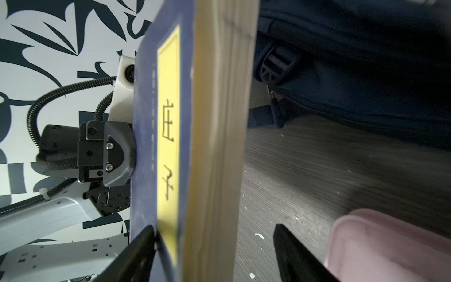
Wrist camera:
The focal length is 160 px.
Input: Which lateral side of the backpack located at (354, 60), as seen in the photo, are the fingertips on?
Output: Left.
Input: Which way does the book located at (195, 65) need to move relative to the camera to reach the backpack located at (354, 60), farther or closer?
Output: Farther.
Input: In the photo, is the backpack located at (354, 60) right or left of the book located at (195, 65)?
Output: Right.
Input: Considering only vertical motion in the image, which direction moves the gripper away from the backpack located at (354, 60)?
Output: Down.
